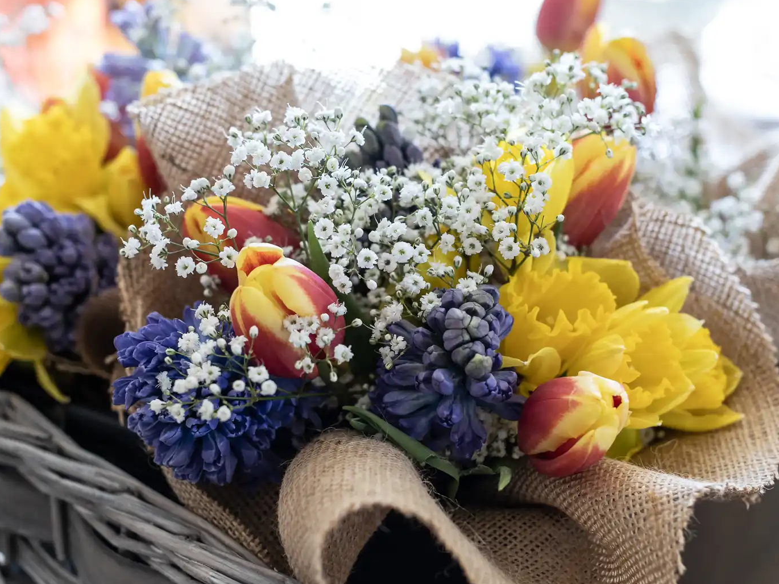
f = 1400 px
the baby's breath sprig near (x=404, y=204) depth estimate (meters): 0.597
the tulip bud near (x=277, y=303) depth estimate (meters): 0.547
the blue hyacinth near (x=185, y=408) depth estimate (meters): 0.553
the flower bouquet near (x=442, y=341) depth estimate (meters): 0.564
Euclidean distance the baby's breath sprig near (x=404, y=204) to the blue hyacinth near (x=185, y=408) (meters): 0.128
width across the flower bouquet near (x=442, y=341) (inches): 9.9
